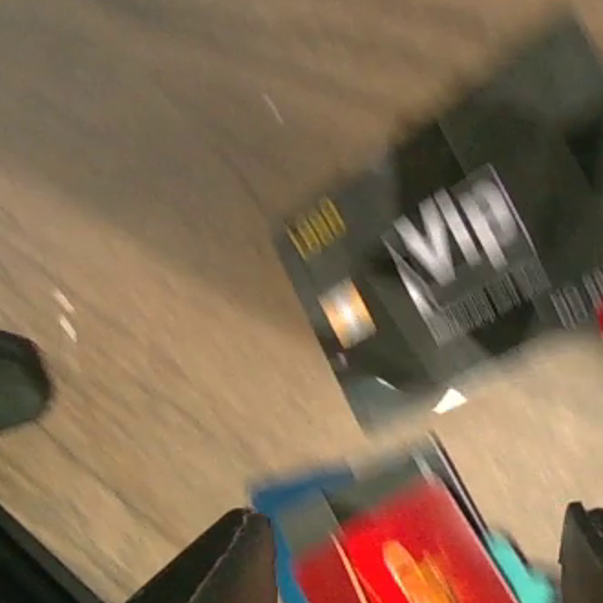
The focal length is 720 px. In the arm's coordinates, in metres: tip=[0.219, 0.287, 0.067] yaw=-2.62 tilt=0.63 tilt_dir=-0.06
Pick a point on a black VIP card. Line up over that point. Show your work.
Black VIP card: at (528, 211)
Where the gripper would land: (560, 444)
Offset right in the image ≈ -0.006 m
Offset up in the image ≈ 0.046 m
Image right, in the arm's axes = (cos(yaw), sin(yaw)) = (cos(-2.62), sin(-2.62)) = (-0.867, -0.498)
Image up, in the arm's axes = (-sin(yaw), cos(yaw)) = (0.498, -0.867)
Move = offset right · image right + offset up · image up = -0.006 · (-0.867, -0.498) + 0.046 · (0.498, -0.867) = (0.028, -0.037) m
Goal = tip + move = (0.219, 0.287) + (0.028, -0.037) = (0.247, 0.250) m
Distance to move = √(0.028² + (-0.037)²) = 0.046 m
Lined up to begin with (within 0.02 m)? 0.046 ≥ 0.02, so no
